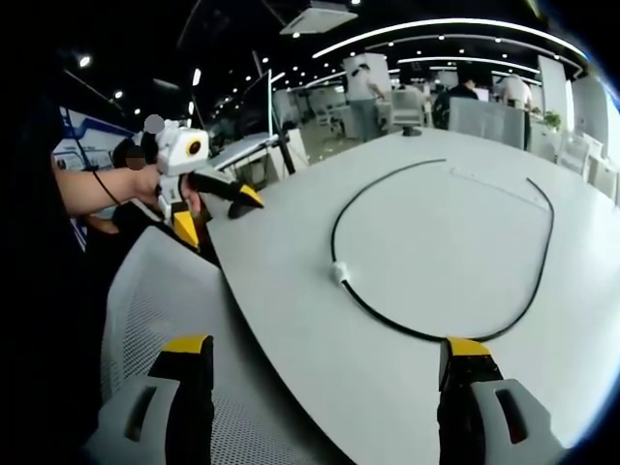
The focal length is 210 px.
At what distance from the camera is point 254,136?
2.257 ft

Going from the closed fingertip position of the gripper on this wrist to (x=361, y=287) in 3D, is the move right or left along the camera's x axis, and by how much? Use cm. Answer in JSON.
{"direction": "right", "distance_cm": 5.1}

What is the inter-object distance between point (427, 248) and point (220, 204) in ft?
5.764

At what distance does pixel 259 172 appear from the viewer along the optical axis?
2.523 m

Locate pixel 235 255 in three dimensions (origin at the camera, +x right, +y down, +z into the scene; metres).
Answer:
(-0.168, 0.028, 0.389)

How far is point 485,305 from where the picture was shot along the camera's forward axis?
179 millimetres

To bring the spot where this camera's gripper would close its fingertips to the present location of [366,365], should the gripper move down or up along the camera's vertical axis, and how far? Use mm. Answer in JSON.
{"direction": "down", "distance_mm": 65}

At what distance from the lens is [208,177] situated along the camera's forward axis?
0.283m

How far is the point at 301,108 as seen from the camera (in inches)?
176.31

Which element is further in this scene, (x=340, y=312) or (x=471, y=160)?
(x=471, y=160)

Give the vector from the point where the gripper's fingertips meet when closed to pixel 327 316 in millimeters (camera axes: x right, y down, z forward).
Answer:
(6, 29, 113)

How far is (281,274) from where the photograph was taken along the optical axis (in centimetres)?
31.6

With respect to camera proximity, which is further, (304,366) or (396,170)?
(396,170)

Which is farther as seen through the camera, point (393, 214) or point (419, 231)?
point (393, 214)

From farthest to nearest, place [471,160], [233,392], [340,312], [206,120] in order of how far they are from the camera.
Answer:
[206,120] → [471,160] → [340,312] → [233,392]

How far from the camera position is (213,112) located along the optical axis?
11.362 feet

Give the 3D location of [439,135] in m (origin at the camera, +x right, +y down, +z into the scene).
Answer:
(0.585, -0.519, 0.779)

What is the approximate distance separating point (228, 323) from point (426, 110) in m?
3.352

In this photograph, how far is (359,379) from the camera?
16.8 centimetres

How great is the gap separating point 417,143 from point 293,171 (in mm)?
536

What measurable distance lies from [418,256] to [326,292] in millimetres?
142

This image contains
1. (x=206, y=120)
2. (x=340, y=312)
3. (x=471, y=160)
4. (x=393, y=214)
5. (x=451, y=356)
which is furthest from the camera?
(x=206, y=120)

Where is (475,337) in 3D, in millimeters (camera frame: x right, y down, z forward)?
(170, 105, 157)

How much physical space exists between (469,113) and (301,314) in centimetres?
119.7

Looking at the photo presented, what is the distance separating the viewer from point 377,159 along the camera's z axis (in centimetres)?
62.3

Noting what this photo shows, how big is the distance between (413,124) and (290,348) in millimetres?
2996

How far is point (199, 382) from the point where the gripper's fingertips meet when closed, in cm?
8.6
